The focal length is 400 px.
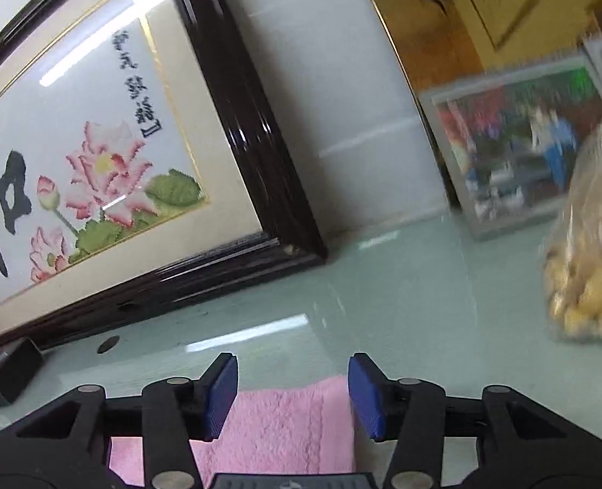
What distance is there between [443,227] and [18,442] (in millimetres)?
359

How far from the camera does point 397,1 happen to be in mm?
324

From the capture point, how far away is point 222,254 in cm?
40.2

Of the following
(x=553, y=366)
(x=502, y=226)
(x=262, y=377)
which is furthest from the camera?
(x=502, y=226)

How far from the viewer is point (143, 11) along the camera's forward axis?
36.8 cm

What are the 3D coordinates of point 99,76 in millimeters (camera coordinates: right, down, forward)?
(-230, -198, 398)

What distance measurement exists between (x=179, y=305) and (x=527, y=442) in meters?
0.417

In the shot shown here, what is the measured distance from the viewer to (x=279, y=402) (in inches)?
8.61

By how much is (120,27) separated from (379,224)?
367 millimetres

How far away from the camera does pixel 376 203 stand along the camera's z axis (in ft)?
1.437

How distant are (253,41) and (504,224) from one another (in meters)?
0.307

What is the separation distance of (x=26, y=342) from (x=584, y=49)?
0.750 m

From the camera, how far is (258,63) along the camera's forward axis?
1.321 feet

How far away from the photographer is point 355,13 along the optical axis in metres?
0.368

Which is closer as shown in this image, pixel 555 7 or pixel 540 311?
pixel 540 311

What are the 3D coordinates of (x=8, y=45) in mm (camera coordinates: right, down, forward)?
(-407, -290, 407)

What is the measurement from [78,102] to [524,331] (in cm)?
49.7

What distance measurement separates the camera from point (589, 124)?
284mm

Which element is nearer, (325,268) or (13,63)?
(325,268)

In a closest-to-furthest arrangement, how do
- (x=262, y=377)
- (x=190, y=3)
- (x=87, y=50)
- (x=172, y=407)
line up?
(x=172, y=407) → (x=262, y=377) → (x=190, y=3) → (x=87, y=50)

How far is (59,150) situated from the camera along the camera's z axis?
434 millimetres

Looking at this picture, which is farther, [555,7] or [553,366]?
[555,7]

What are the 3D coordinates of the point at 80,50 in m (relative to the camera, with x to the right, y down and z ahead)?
(-0.263, -0.239, 0.395)
